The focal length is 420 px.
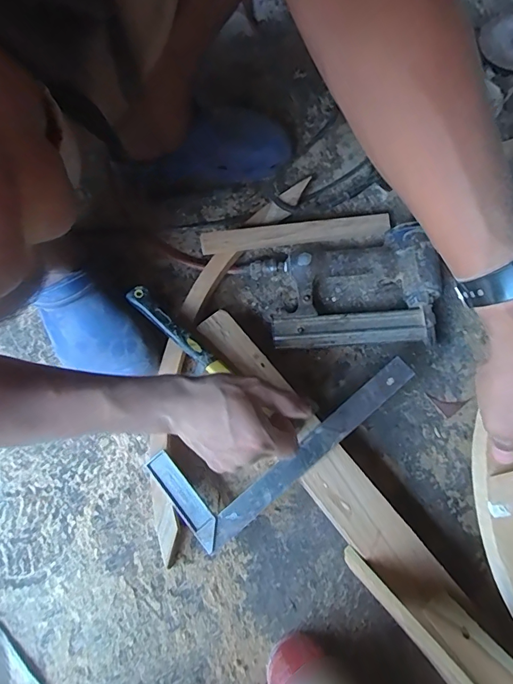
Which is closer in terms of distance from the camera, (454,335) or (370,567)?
(370,567)

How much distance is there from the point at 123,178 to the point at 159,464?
40.3 cm

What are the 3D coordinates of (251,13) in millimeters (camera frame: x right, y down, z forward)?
(-8, -582, 750)

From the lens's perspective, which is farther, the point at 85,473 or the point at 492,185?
the point at 85,473

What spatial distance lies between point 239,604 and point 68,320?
378 mm

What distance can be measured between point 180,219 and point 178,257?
6.6 centimetres

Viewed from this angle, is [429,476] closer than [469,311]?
Yes

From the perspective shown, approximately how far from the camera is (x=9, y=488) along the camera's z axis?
0.505 metres

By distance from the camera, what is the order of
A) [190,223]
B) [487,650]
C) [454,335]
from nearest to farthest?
[487,650]
[454,335]
[190,223]

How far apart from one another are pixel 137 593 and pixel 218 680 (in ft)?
0.397

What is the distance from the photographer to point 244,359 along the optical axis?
514 millimetres

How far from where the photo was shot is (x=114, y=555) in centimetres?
47.9

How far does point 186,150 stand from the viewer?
0.623 metres

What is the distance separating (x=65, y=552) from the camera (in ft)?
1.582

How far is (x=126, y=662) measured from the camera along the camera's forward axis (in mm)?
447

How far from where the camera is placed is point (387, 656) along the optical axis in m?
0.437

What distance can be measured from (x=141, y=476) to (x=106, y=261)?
29.0cm

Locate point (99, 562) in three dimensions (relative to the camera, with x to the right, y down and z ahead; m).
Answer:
(-0.177, 0.249, 0.476)

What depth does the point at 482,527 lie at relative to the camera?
37.1 centimetres

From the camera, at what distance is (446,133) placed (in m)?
0.241

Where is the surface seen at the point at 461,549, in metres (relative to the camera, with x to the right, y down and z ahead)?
(0.228, 0.232, 0.472)

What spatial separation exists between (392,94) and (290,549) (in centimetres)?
45.0

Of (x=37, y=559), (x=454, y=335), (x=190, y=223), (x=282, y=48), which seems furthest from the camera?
(x=282, y=48)
